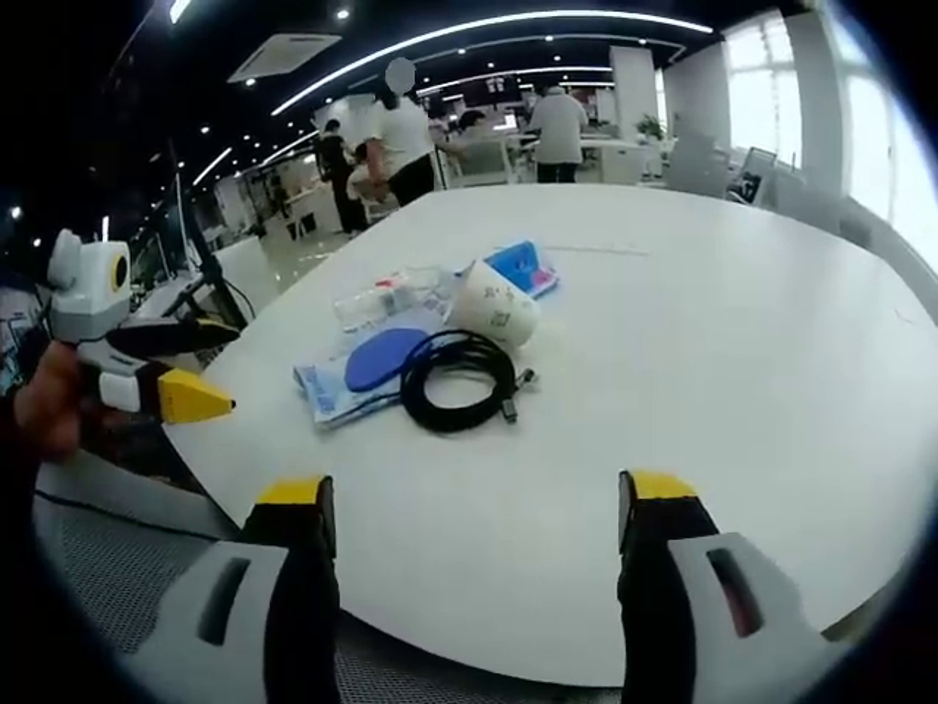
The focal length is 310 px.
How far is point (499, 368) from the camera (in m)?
0.291
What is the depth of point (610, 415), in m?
0.242
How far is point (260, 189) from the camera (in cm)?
395.3
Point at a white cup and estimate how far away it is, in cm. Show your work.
Location: (493, 308)
Endpoints: (459, 290), (537, 320)
Size in the image = √((537 − 459)² + (320 − 290)²) = 84 px
True size ≈ 8.3 cm
Depth = focal length × true size / size in the image = 310 × 8.3 / 84 = 30.6 cm
